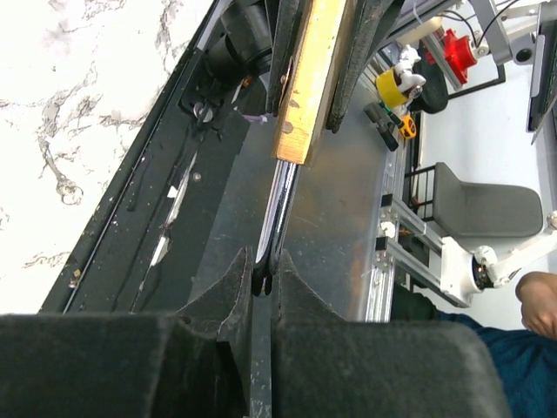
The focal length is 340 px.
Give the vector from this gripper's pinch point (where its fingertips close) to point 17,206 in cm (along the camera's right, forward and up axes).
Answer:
(-25.2, 18.3, 2.5)

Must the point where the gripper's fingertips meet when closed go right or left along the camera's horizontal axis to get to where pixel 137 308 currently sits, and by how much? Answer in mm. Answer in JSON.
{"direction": "left", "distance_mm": 158}

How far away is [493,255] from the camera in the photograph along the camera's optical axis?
2.742 ft

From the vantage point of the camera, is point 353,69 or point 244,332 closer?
point 244,332

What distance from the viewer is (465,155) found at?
2.414 metres

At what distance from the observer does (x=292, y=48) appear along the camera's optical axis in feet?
0.379

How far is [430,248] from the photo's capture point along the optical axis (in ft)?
2.996

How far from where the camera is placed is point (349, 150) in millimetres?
735

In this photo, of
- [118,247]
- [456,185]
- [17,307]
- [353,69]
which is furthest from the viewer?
[456,185]

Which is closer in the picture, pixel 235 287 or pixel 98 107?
pixel 235 287

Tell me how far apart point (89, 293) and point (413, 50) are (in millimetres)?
996

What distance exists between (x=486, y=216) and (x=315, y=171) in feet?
5.785

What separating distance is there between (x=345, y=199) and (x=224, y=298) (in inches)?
24.64

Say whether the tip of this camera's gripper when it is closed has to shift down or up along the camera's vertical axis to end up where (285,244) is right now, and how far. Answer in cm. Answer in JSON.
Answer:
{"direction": "down", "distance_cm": 3.2}

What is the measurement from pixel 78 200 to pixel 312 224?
0.372 m

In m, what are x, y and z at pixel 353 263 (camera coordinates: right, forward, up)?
(0.145, 0.679, -0.100)

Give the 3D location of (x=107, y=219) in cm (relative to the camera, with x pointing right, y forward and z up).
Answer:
(-19.8, 38.6, -0.7)

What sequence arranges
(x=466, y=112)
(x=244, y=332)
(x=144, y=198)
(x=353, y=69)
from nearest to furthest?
(x=244, y=332)
(x=353, y=69)
(x=144, y=198)
(x=466, y=112)

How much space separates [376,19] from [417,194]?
263.8 centimetres

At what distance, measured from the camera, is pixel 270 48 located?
0.419 meters

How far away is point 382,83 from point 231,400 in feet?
2.970

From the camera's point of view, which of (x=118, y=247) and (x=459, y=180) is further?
(x=459, y=180)

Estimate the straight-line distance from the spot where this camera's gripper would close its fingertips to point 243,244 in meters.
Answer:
0.360

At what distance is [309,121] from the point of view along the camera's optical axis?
0.105 meters

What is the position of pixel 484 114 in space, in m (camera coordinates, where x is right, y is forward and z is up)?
(1.467, 2.433, 0.711)

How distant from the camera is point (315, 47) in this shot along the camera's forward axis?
10.3 centimetres

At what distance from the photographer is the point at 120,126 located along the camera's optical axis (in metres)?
0.413
